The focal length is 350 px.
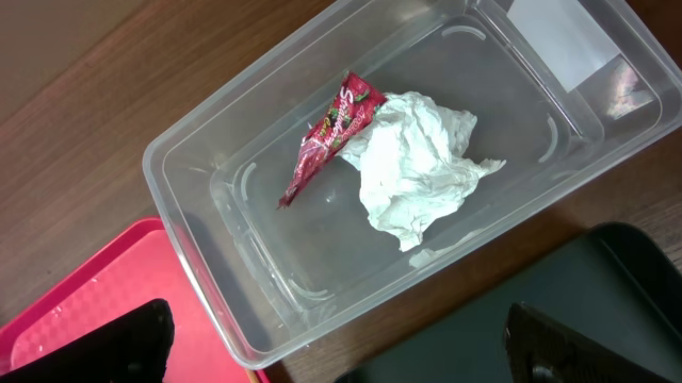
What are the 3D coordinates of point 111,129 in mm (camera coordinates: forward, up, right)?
(401, 71, -265)

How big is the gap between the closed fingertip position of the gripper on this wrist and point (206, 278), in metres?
0.183

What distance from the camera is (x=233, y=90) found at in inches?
10.03

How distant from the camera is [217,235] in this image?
0.345 meters

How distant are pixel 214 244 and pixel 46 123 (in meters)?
0.285

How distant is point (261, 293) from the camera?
0.332 meters

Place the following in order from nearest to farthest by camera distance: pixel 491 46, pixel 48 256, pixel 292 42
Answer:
pixel 292 42 → pixel 491 46 → pixel 48 256

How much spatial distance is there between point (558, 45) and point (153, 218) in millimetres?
395

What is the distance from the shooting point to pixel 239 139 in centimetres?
32.8

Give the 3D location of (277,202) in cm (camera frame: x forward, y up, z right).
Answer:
(34.1, -1.2, -5.9)

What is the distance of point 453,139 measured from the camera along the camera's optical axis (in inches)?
10.96

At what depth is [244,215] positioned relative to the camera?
0.346 m

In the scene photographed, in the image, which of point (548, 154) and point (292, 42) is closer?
point (292, 42)

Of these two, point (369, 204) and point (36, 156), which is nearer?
point (369, 204)

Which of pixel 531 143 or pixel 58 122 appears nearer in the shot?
pixel 531 143

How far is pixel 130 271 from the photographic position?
0.369 m

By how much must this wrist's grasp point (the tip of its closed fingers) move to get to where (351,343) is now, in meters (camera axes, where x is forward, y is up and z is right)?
(0.220, -0.105, 0.012)

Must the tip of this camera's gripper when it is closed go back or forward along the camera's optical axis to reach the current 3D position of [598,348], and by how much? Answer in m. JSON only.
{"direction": "back", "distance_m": 0.028}

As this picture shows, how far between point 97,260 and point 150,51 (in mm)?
243

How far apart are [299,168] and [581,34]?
232mm

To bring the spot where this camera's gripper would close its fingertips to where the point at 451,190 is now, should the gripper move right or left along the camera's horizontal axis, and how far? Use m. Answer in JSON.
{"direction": "right", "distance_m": 0.092}

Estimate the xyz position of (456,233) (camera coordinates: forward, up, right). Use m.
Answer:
(0.298, -0.037, 0.102)

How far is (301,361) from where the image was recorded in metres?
0.323

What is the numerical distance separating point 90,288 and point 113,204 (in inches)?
3.75

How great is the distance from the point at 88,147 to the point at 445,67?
1.341 ft

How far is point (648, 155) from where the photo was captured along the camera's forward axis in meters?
0.280

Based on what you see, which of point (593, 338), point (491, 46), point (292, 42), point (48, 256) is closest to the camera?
point (292, 42)
